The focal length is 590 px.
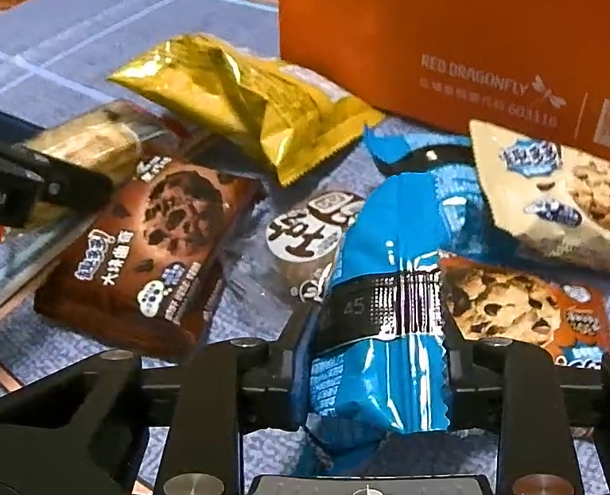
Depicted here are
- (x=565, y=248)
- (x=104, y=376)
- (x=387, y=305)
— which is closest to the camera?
(x=104, y=376)

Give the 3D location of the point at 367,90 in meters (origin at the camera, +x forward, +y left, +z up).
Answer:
(0.301, -0.032, 0.081)

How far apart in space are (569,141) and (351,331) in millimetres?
188

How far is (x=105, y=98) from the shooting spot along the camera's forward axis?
0.333 m

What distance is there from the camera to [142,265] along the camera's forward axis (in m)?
0.211

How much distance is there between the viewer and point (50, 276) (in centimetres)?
21.4

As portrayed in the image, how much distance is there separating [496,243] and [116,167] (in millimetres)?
162

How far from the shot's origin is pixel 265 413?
0.313ft

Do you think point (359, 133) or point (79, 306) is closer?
point (79, 306)

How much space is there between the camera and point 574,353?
0.150 meters

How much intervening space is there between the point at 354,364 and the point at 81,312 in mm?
129

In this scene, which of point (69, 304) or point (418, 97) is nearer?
point (69, 304)

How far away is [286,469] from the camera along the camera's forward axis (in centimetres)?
17.4

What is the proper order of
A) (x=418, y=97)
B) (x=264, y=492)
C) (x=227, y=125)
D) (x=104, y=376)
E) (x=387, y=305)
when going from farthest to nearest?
(x=418, y=97)
(x=227, y=125)
(x=387, y=305)
(x=104, y=376)
(x=264, y=492)

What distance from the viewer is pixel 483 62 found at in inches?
9.98

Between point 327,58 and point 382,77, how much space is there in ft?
0.109

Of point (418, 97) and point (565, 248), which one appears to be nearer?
point (565, 248)

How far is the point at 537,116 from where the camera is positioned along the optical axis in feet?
0.843

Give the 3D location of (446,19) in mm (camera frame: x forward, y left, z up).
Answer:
(249, -63, 103)

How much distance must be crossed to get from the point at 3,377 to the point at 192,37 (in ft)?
0.557

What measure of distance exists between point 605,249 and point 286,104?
0.467 feet

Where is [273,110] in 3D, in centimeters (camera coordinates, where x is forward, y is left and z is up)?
(24.3, 1.3, 5.7)

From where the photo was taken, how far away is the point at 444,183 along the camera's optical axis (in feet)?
0.707
